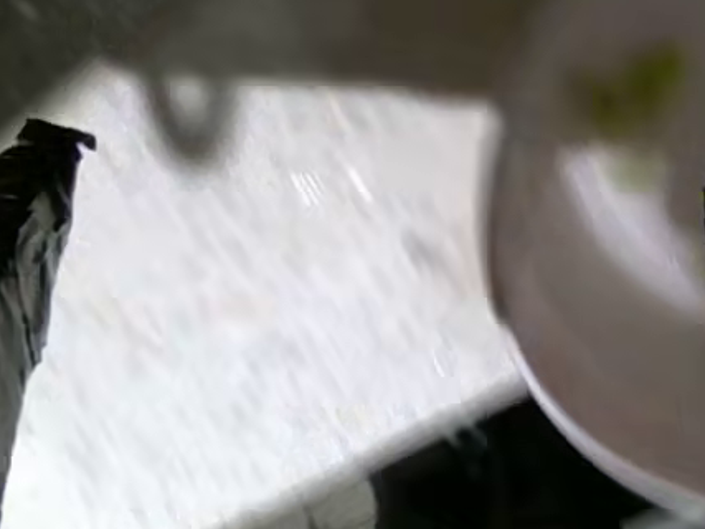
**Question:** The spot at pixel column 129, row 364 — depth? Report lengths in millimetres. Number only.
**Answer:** 211

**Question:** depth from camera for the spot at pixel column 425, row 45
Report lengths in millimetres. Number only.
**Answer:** 170

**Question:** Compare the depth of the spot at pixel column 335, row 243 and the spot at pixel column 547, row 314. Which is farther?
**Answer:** spot at pixel column 335, row 243

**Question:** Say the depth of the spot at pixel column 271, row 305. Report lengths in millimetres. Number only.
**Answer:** 201

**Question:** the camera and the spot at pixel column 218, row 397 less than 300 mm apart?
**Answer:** Yep

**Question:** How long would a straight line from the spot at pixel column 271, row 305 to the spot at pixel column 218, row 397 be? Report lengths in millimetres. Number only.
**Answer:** 26

